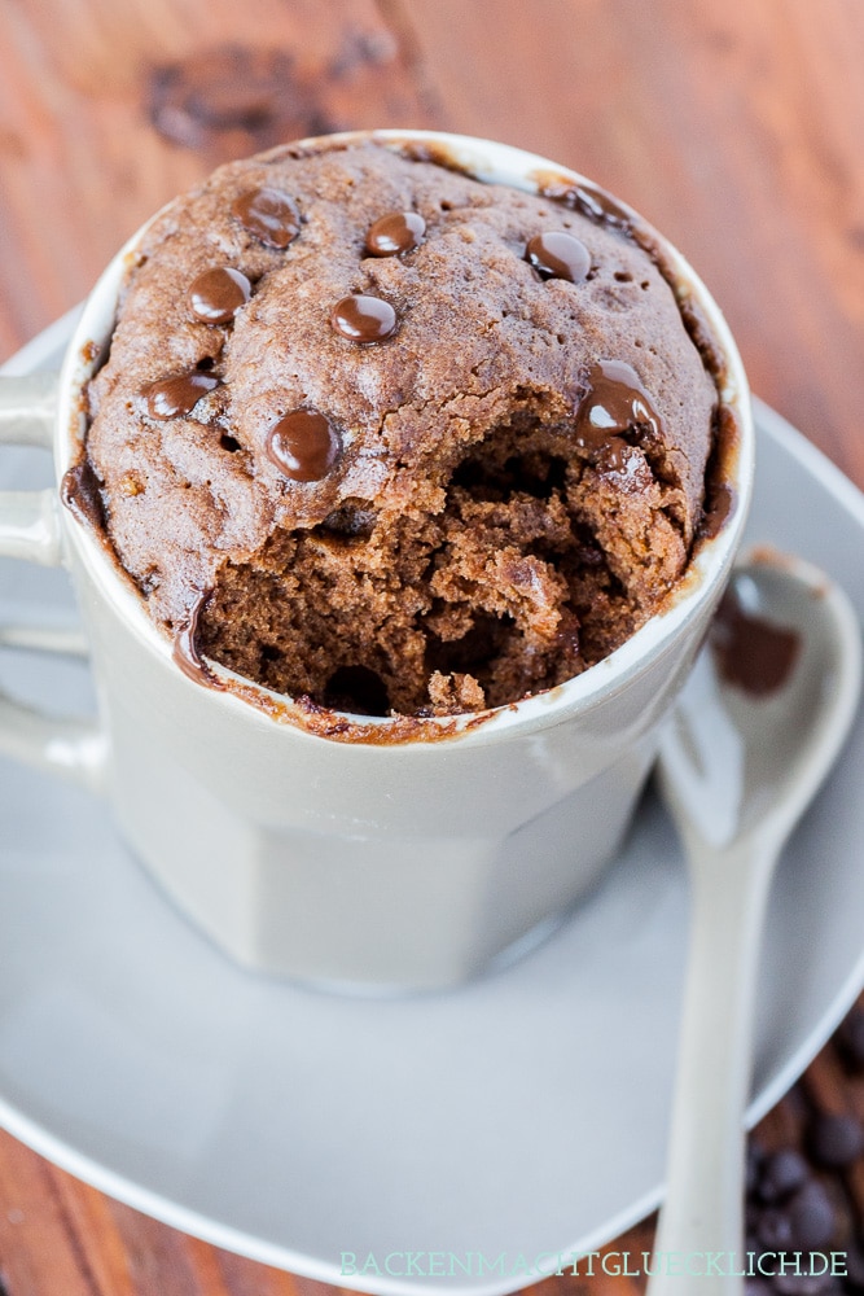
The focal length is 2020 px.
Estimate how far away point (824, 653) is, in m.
0.31
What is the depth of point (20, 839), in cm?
29.7
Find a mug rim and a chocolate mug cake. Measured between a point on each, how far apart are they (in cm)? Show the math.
Mug rim: at (459, 725), depth ≈ 22.3 cm
Chocolate mug cake: at (398, 430), depth ≈ 22.6 cm
Gap across the image ≈ 3.3 cm
Depth gap = 22.6 - 22.3 = 0.3 cm
Straight-line distance = sqrt(gap across the image^2 + depth gap^2) = sqrt(3.3^2 + 0.3^2) = 3.3 cm
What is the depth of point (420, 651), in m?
0.24
